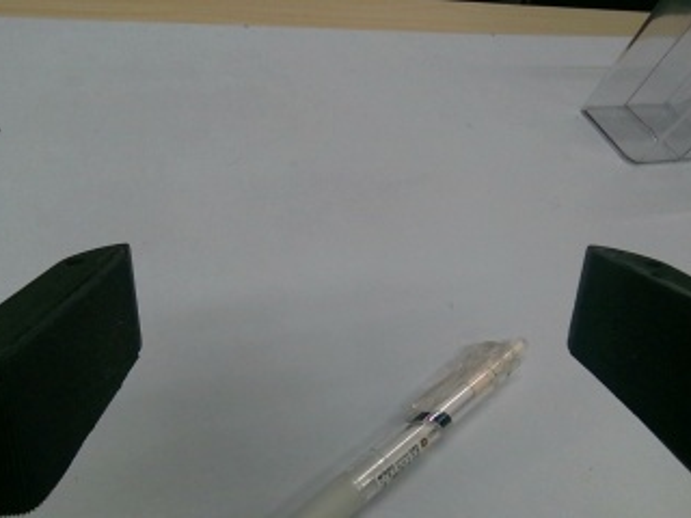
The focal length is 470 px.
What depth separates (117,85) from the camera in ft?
0.814

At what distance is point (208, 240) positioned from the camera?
0.203 metres

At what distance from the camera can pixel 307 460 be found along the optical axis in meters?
0.159

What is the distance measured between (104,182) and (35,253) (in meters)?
0.046

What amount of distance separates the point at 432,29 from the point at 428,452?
354 mm

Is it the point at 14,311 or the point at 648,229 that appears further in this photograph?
the point at 648,229

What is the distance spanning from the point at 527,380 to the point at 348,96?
19.0cm

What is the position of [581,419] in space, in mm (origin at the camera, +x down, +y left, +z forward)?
(65, -95, 192)

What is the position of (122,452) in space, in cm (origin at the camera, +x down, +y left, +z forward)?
(6.2, 7.2, 14.6)

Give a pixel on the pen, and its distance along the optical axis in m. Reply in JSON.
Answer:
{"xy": [417, 430], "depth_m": 0.165}

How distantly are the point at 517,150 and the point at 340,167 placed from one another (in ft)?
0.386

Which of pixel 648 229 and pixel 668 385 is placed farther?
pixel 648 229

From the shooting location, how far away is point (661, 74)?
299 millimetres

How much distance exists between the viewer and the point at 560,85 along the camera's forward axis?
35.2 cm

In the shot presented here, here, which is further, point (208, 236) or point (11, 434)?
point (208, 236)

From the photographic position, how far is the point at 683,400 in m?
0.075

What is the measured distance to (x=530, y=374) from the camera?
199mm

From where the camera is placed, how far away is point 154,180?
216mm
